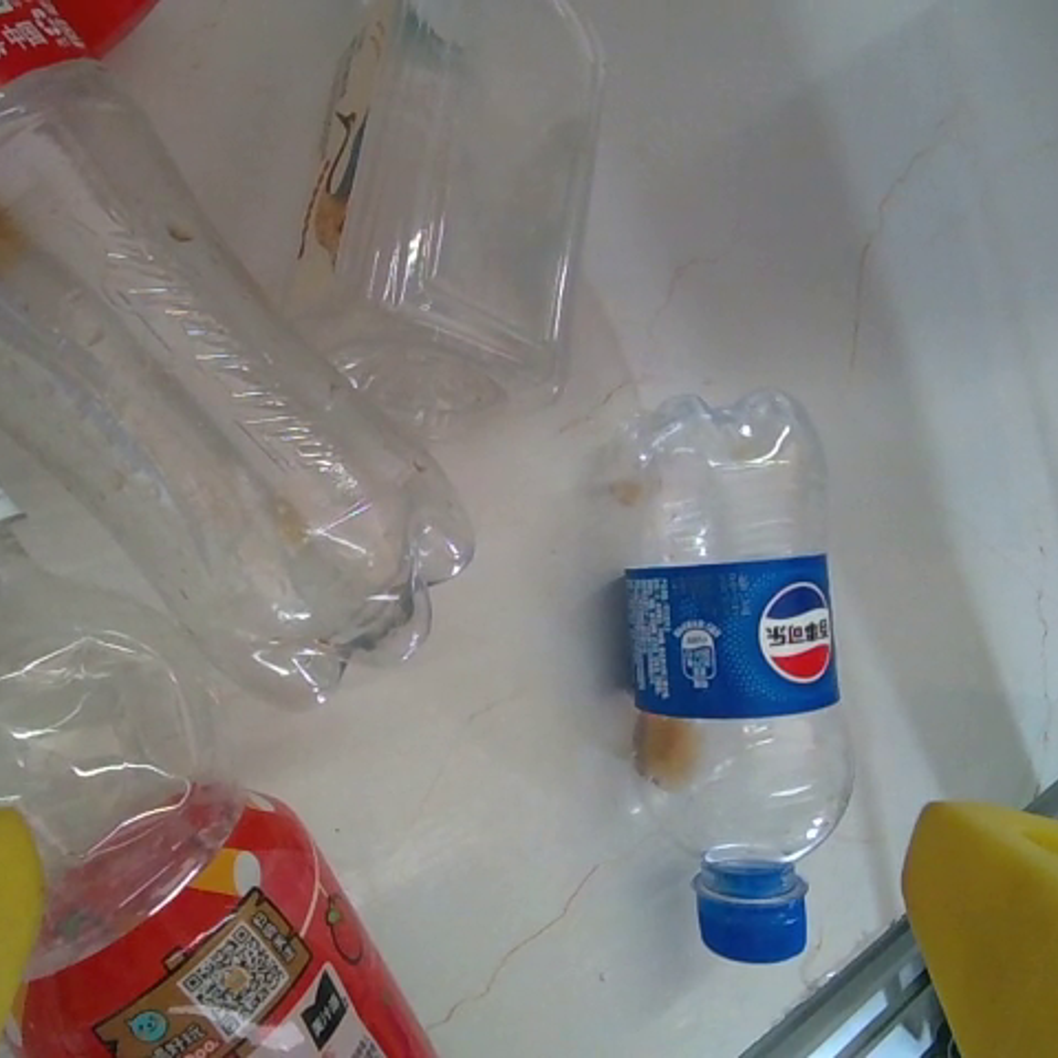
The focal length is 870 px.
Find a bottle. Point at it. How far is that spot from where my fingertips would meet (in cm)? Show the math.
Where the fingertips would meet: pixel (469, 850), depth ~ 9.4 cm
Bottle: pixel (741, 737), depth ~ 23.0 cm
Ahead = object depth - fingertip depth = 23.0 - 9.4 = 13.6 cm
Right of the fingertips ~ 7.5 cm
Down from the fingertips ~ 2.1 cm
Distance = sqrt(ahead**2 + right**2 + down**2) = sqrt(13.6**2 + 7.5**2 + 2.1**2) = 15.7 cm
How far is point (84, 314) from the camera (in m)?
0.14
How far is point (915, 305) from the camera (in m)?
0.38
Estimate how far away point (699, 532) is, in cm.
25.2
